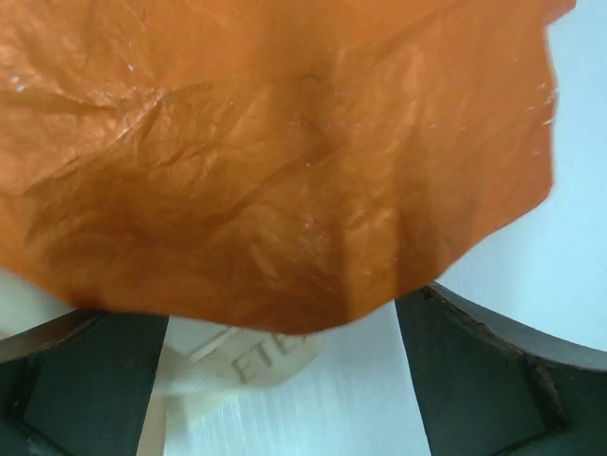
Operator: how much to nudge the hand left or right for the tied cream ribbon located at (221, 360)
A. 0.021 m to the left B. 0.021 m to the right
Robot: A
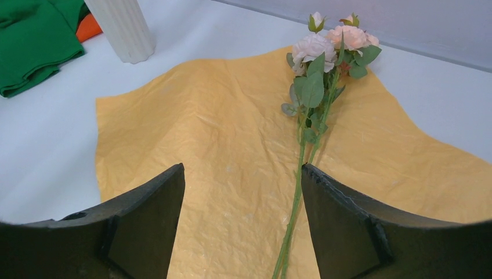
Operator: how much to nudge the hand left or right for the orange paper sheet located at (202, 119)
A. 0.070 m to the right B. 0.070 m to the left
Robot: B
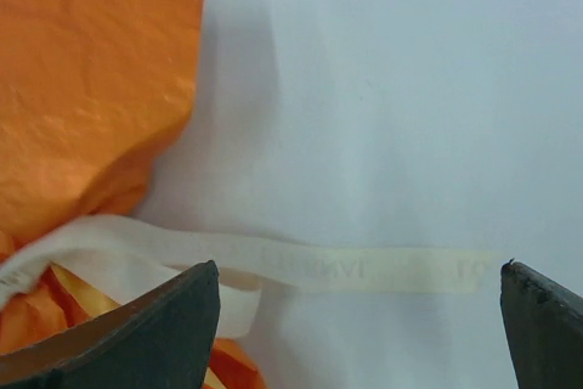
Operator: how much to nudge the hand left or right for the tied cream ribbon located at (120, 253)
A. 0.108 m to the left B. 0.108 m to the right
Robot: A
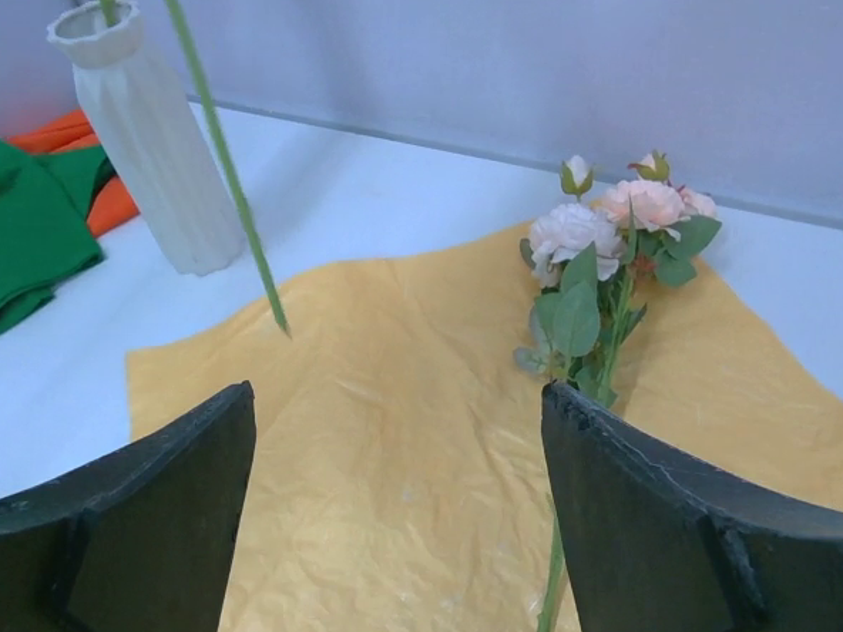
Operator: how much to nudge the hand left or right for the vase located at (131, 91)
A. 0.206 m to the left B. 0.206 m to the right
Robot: A
